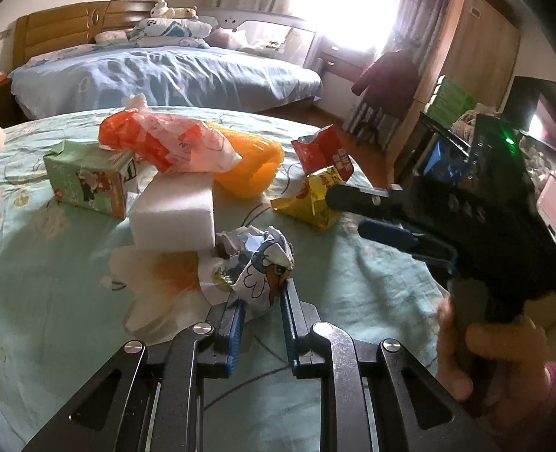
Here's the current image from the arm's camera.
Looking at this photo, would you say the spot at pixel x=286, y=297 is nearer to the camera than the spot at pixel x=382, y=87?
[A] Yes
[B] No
A
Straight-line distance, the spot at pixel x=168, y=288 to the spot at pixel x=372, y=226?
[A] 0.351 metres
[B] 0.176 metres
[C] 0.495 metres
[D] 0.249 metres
B
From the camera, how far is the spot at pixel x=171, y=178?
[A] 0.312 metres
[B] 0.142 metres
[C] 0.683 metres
B
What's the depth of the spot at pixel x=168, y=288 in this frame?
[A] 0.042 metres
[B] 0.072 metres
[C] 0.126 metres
C
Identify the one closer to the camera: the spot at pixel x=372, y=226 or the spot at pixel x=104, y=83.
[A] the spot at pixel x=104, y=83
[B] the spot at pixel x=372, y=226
B
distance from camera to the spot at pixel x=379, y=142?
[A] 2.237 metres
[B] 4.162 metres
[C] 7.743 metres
A
